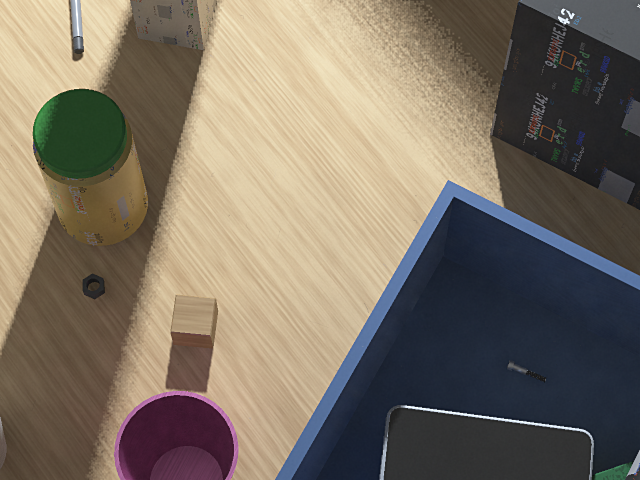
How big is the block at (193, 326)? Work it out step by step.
True size: about 4.0 cm
Opposite edges: (191, 346), (197, 296)
Size in pixels = sqrt((197 - 191)^2 + (346 - 296)^2) = 50 px
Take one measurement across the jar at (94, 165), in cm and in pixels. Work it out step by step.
True size: about 6.9 cm
Opposite edges: (45, 182), (136, 151)
Size in pixels = sqrt((136 - 45)^2 + (182 - 151)^2) = 96 px
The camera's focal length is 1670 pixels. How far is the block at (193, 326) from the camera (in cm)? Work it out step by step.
Distance from the camera = focal length * true size / size in pixels = 1670 * 4.0 / 50 = 133.6 cm
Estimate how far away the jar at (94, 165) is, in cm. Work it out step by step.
Distance from the camera = focal length * true size / size in pixels = 1670 * 6.9 / 96 = 120.0 cm
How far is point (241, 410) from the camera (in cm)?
125.0
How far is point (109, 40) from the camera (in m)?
1.37
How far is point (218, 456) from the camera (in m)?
1.22
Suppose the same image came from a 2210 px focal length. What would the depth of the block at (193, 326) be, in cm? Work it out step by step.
Distance from the camera = focal length * true size / size in pixels = 2210 * 4.0 / 50 = 176.8 cm
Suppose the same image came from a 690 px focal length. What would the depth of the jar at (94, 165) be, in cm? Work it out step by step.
Distance from the camera = focal length * true size / size in pixels = 690 * 6.9 / 96 = 49.6 cm
